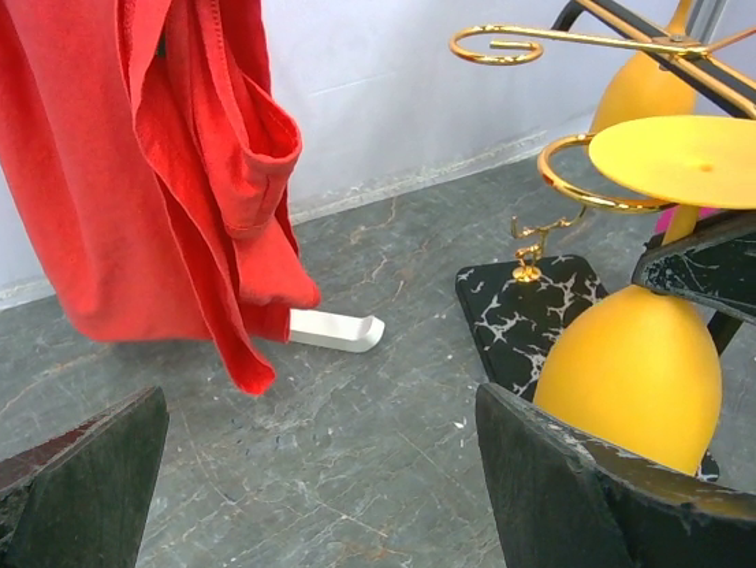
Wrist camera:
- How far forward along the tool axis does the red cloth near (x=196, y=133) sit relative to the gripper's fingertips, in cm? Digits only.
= 15.9
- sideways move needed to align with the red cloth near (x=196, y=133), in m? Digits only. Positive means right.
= -0.060
